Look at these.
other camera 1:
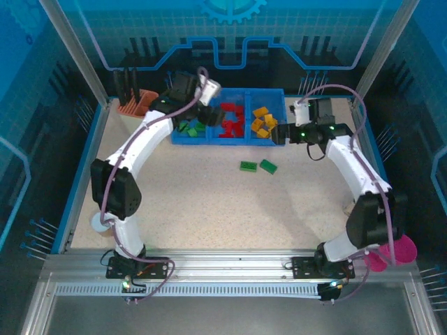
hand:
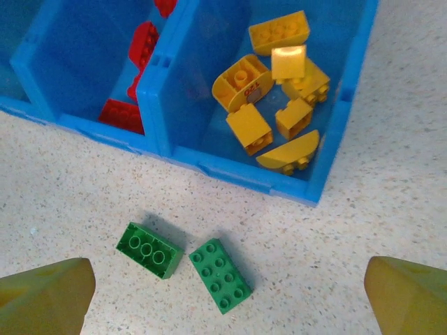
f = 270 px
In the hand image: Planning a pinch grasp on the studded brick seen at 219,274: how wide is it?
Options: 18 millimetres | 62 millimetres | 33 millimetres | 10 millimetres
33 millimetres
